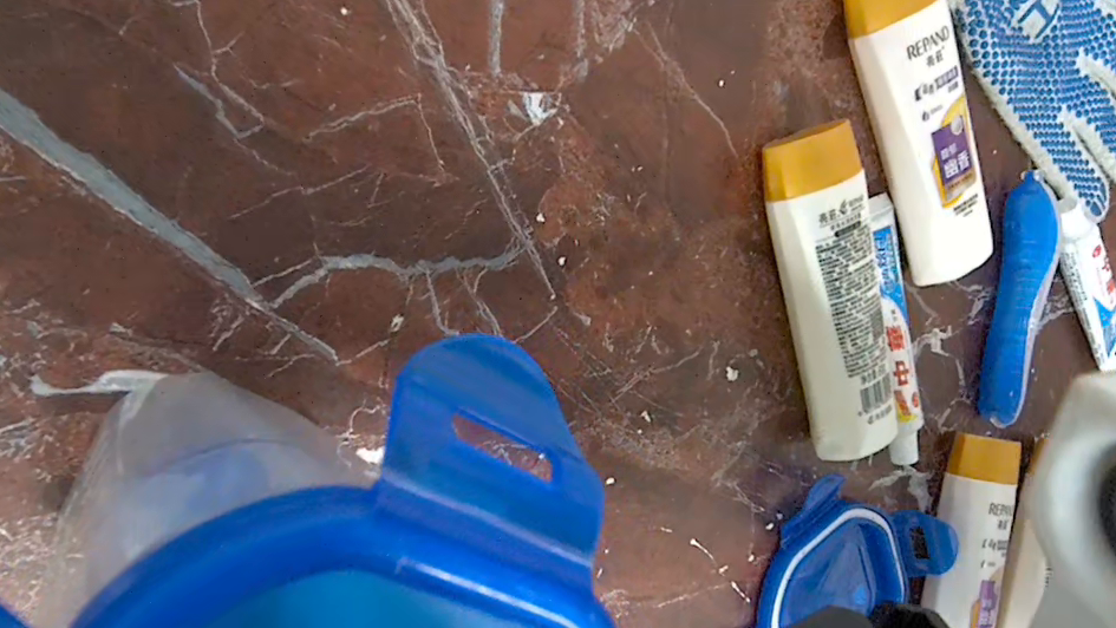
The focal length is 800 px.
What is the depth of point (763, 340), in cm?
31.2
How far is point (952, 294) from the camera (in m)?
0.363
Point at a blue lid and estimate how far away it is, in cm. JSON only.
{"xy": [848, 557], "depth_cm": 34.7}
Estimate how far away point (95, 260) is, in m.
0.202
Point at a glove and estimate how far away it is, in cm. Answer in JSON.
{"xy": [1068, 7], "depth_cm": 36.5}
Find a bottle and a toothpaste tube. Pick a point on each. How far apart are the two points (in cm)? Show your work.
Bottle: pixel (895, 1), depth ≈ 29.4 cm
Toothpaste tube: pixel (911, 405), depth ≈ 33.2 cm
Offset in the image plane ≈ 14.5 cm
Depth offset = 33.2 - 29.4 = 3.8 cm
Straight-line distance = √(offset in the image plane² + depth offset²) = √(14.5² + 3.8²) = 15.0 cm
